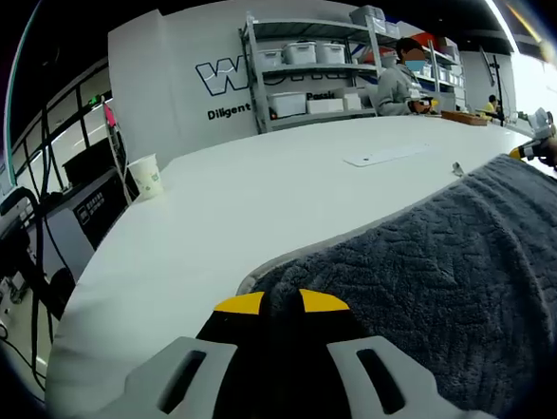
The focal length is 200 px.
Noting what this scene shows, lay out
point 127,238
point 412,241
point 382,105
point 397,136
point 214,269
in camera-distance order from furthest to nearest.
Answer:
1. point 382,105
2. point 397,136
3. point 127,238
4. point 214,269
5. point 412,241

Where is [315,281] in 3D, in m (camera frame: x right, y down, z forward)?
(0.023, 0.045, 0.119)

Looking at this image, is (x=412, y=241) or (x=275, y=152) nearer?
(x=412, y=241)

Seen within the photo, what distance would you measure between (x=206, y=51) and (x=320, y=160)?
245.8cm

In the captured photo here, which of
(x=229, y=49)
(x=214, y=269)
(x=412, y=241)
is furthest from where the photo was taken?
(x=229, y=49)

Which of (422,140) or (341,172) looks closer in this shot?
(341,172)

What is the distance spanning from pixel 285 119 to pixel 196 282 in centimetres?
207.2

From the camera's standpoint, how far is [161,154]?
2059mm

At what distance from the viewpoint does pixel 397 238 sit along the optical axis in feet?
0.46

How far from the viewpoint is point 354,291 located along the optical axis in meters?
0.11

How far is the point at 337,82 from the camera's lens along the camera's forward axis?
7.721 ft

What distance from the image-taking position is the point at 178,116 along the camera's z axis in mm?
1992

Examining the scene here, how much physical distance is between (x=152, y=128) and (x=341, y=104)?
90.96 inches

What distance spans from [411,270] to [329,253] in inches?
2.41

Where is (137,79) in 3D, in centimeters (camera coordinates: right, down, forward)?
(-167.5, -151.4, 154.6)

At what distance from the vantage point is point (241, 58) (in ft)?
6.29

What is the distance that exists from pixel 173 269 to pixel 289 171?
243mm

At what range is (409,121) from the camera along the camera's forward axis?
73.9cm

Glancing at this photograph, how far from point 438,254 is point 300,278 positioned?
10.7cm

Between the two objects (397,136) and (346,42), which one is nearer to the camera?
(397,136)

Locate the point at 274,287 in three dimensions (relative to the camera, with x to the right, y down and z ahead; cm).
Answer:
(-0.2, 4.9, 12.0)

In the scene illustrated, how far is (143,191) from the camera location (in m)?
0.36

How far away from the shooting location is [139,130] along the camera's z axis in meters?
1.82
